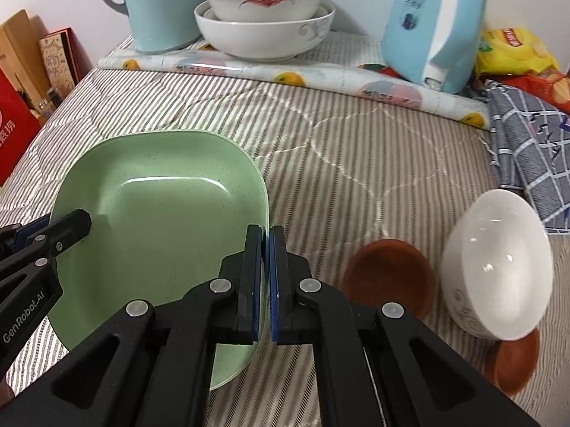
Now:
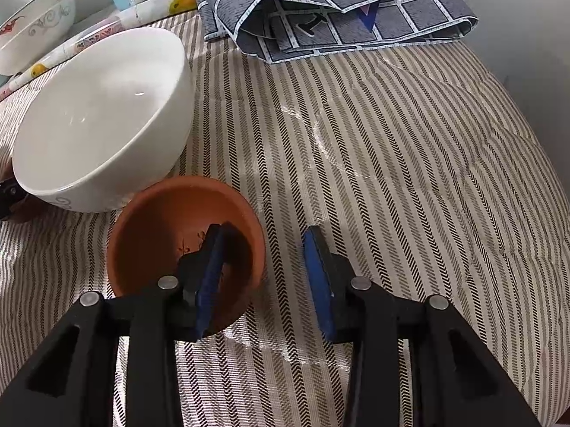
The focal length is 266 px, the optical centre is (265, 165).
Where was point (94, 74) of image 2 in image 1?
[486, 214]
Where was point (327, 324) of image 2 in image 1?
on the gripper
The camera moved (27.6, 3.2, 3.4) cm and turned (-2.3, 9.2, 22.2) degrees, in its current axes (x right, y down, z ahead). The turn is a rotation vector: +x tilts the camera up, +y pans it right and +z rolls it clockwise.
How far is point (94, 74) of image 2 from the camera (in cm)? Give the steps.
Match in image 1: (486, 214)
Lens distortion: too large to triangulate
Depth by eye ≈ 15.3 cm
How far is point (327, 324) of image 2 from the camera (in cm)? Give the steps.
Match in image 1: it moves with the camera, so can't triangulate
Depth by eye ≈ 6.3 cm
